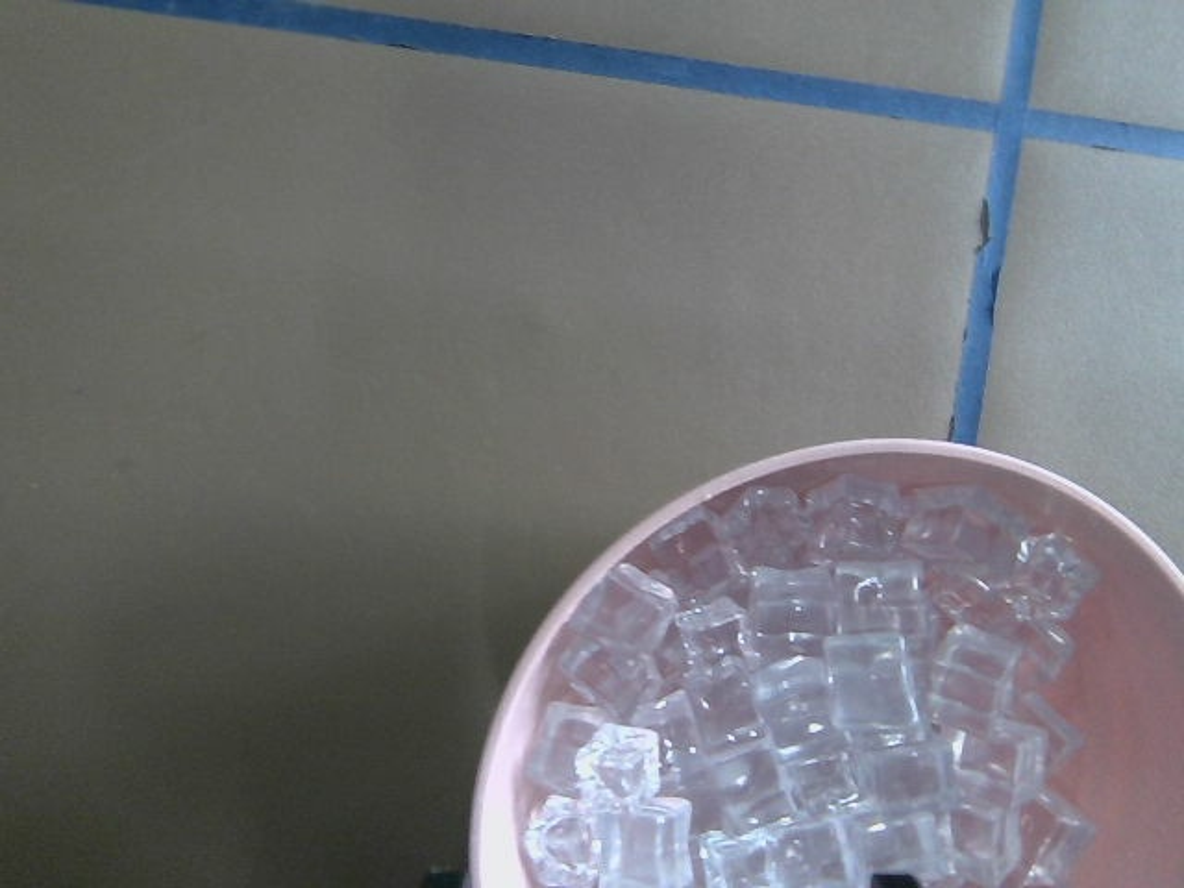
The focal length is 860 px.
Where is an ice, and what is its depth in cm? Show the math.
Position in the image: (561, 846)
Endpoints: (524, 841), (592, 841)
Apparent span = 592 - 524 = 68 px
True span ≈ 2.0 cm
Depth = focal length · true span / apparent span = 860 · 2.0 / 68 = 25.3 cm
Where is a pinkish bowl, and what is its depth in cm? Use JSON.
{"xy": [1120, 689], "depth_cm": 25.4}
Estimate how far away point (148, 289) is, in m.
0.288
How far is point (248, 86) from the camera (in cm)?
28.6
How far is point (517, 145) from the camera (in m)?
0.293
